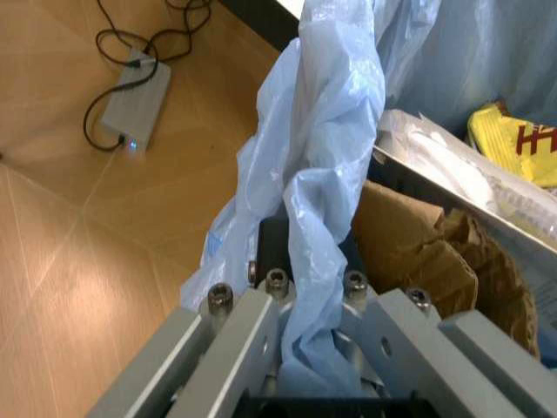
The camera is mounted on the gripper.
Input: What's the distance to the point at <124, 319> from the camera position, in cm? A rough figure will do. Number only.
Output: 78
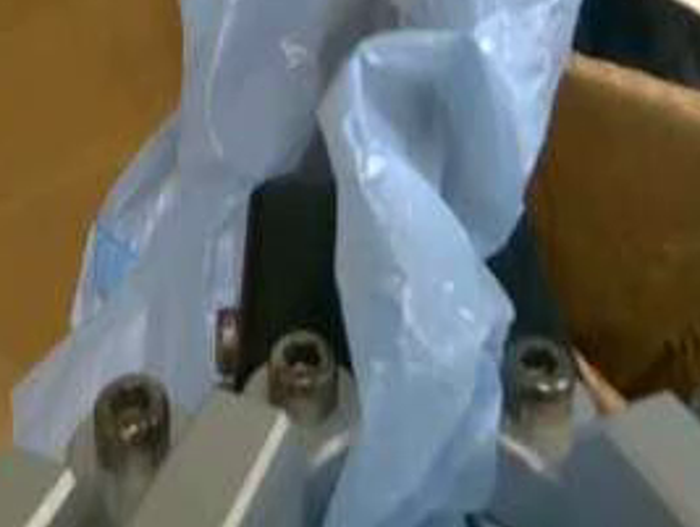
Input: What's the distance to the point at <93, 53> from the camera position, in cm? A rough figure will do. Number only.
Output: 97
